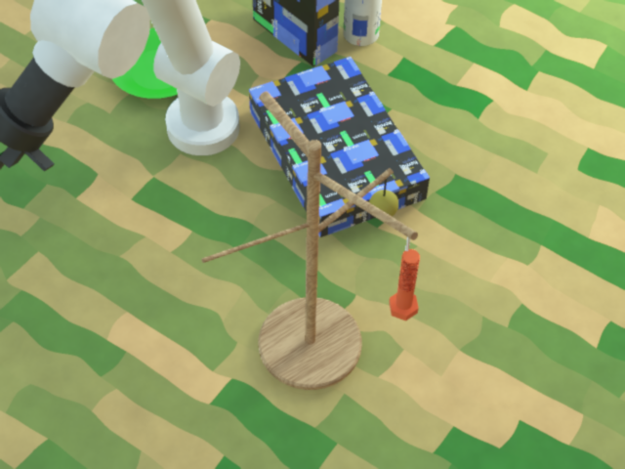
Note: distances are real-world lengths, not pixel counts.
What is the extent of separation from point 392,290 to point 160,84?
0.579 m

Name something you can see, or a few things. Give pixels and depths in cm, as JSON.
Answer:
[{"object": "ball", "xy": [385, 201], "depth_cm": 146.9}, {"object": "bolt", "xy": [405, 296], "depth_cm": 125.5}]

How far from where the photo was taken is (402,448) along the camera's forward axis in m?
1.559

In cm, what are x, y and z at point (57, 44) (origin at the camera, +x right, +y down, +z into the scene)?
(-29.7, -22.1, 128.6)

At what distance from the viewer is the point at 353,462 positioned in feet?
5.072

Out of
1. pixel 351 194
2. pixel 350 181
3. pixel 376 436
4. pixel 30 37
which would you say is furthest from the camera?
pixel 30 37

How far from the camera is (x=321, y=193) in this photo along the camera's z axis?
174.9cm

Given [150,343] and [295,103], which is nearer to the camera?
[150,343]

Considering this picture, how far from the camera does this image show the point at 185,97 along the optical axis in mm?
1791

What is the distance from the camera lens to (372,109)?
185.4cm

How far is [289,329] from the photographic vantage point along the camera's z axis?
165.4 centimetres

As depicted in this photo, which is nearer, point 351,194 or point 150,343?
point 351,194

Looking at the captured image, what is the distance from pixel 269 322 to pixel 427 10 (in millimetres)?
749

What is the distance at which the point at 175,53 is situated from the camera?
1.677 meters

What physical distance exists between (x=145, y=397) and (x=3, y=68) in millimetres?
721

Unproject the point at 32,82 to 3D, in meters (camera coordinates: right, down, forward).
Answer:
(-0.334, -0.181, 1.321)

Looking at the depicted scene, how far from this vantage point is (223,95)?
5.861 feet

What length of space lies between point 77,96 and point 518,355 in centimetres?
88.3
